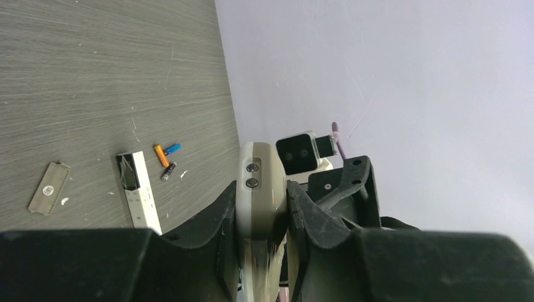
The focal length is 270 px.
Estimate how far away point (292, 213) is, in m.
0.10
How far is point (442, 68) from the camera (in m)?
0.65
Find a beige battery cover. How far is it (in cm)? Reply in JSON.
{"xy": [49, 187], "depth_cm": 30.5}
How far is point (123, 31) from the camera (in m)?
0.42
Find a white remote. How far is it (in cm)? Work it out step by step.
Position in the image: (140, 194)
Endpoints: (126, 197), (151, 191)
Apparent span = sqrt((151 - 126)**2 + (197 - 191)**2) = 26 px
Actual span ~ 3.6 cm
Distance = focal length * actual span / apparent span = 270 * 3.6 / 26 = 37.4 cm
